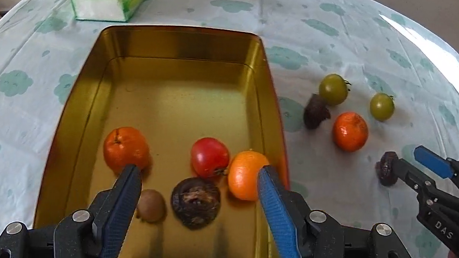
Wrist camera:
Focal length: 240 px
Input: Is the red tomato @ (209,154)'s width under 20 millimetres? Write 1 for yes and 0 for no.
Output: 0
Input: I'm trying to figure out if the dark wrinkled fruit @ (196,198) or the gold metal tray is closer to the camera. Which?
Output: dark wrinkled fruit
